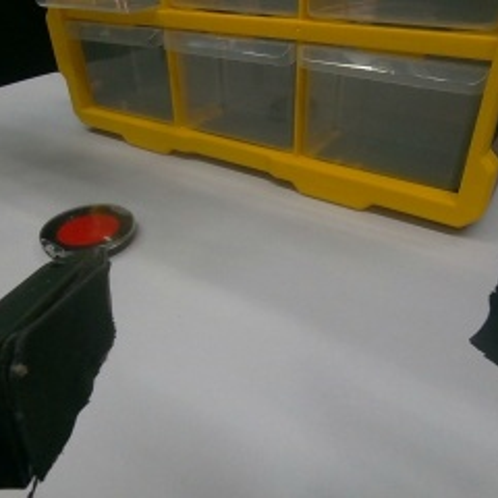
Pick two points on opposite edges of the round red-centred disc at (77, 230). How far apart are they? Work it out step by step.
True span ≈ 6.0 cm
Edges: (42, 233), (133, 226)
Apparent span = √((133 − 42)² + (233 − 226)²) = 91 px
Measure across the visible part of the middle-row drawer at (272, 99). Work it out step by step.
True span ≈ 7.7 cm
Edges: (267, 145), (279, 42)
Apparent span = √((279 − 267)² + (145 − 42)²) = 104 px
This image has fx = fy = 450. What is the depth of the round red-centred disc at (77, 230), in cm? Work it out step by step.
Depth = focal length × true span ÷ apparent span = 450 × 6.0 ÷ 91 = 29.7 cm
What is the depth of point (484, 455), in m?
0.17
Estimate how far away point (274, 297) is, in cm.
25.0
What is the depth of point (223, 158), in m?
0.38
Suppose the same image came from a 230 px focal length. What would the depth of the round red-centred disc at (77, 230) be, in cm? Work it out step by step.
Depth = focal length × true span ÷ apparent span = 230 × 6.0 ÷ 91 = 15.2 cm
